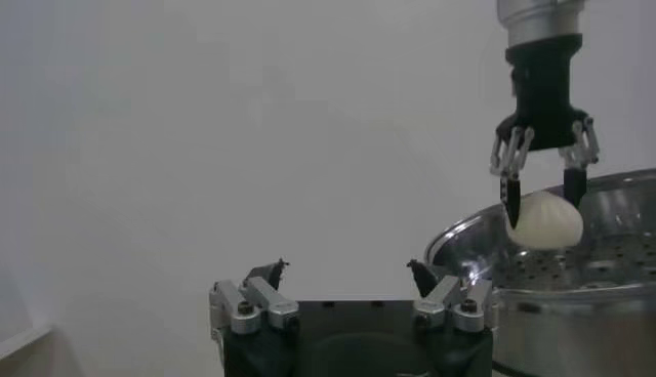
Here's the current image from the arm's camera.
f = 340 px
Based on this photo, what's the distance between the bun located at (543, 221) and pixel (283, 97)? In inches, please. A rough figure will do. 16
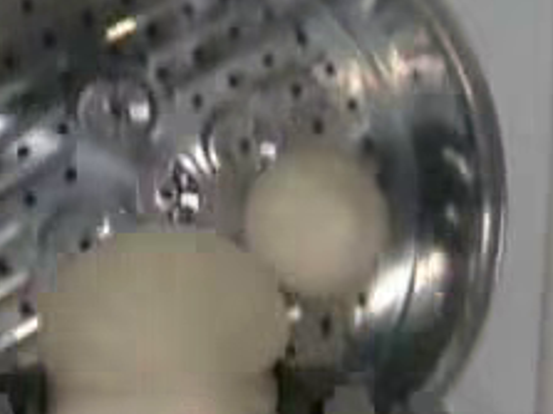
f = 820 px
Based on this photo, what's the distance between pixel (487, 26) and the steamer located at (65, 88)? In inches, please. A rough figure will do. 15
